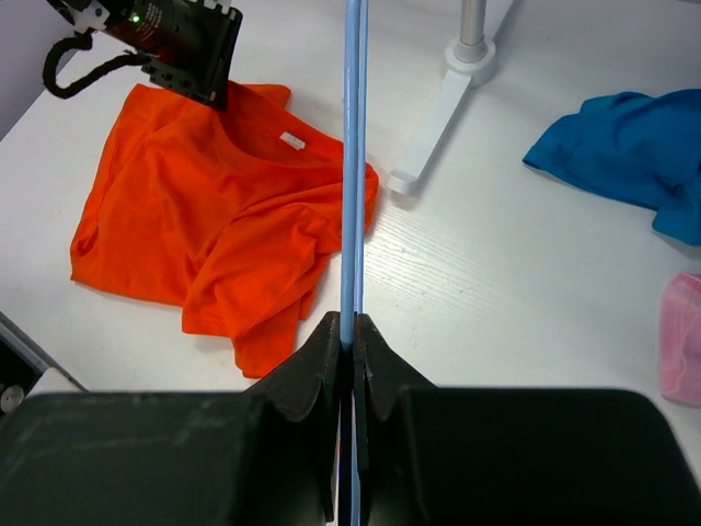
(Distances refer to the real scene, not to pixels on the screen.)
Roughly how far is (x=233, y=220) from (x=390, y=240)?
6.31 inches

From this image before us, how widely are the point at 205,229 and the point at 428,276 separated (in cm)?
24.5

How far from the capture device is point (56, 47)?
0.31 meters

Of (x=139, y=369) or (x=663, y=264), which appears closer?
(x=663, y=264)

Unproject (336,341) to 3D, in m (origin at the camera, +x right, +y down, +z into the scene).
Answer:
(-0.003, 0.021, 0.114)

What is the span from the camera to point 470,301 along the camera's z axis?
409 mm

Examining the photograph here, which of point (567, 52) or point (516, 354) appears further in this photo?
point (567, 52)

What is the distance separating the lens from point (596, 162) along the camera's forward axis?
39.9 cm

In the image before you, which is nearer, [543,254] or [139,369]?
[543,254]

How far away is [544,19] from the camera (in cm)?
50.4

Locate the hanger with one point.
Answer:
(351,164)

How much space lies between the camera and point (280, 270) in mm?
420

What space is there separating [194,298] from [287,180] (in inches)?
6.21

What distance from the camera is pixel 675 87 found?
43.8 cm

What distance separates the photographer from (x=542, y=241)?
0.41 m

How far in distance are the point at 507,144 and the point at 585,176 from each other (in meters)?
0.09

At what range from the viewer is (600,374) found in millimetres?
363

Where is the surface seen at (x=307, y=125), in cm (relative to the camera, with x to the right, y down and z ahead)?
(-4.5, -15.3, 48.7)
